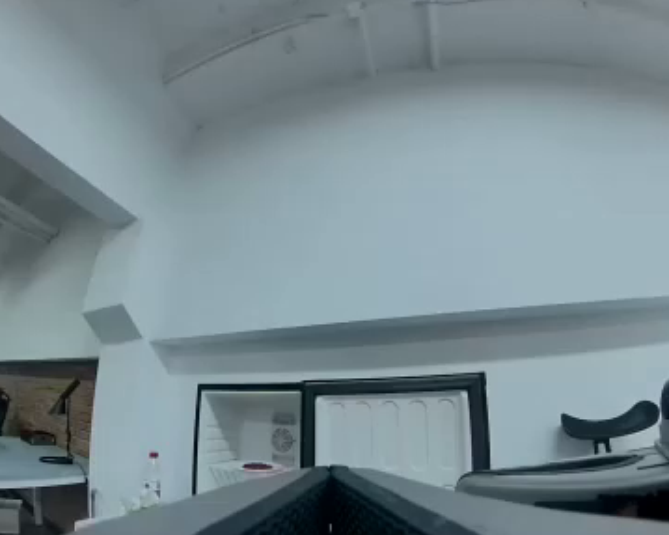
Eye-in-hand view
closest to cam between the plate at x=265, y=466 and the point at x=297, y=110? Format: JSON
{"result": "plate at x=265, y=466"}
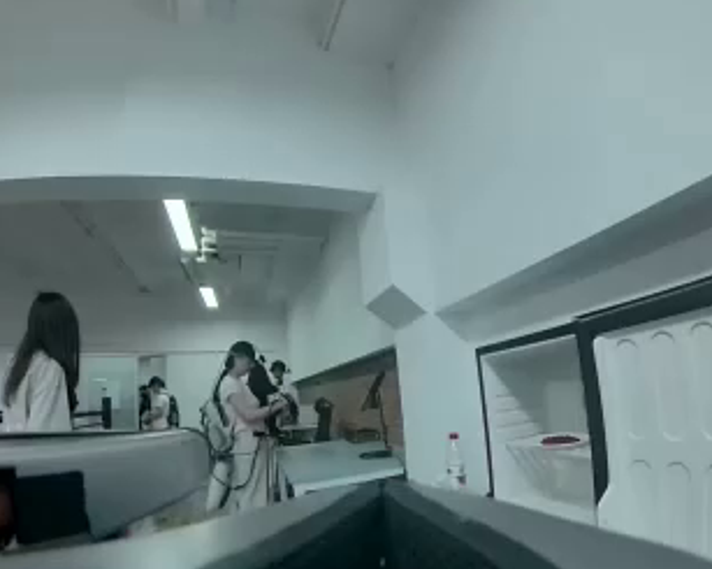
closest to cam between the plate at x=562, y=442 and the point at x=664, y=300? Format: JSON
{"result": "point at x=664, y=300"}
